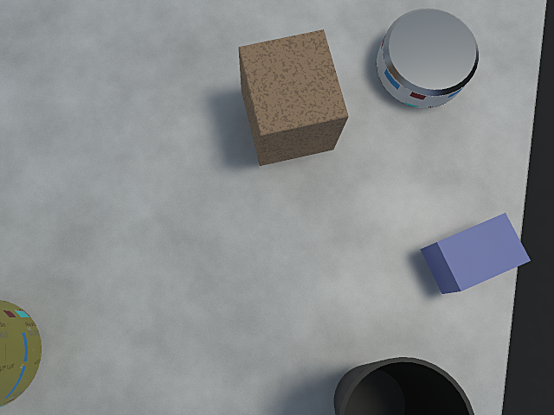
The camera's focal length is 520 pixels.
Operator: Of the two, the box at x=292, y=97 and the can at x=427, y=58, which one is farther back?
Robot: can
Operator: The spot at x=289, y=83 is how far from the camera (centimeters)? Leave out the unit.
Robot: 40.0
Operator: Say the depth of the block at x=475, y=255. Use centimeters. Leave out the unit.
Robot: 41.6
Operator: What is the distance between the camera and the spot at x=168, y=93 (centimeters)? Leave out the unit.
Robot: 48.0
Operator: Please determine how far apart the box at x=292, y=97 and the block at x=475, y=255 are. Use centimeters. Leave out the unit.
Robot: 19.0
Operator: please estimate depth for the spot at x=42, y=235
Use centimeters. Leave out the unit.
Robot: 44.8
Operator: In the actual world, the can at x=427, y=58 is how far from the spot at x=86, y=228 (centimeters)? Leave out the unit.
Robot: 33.2
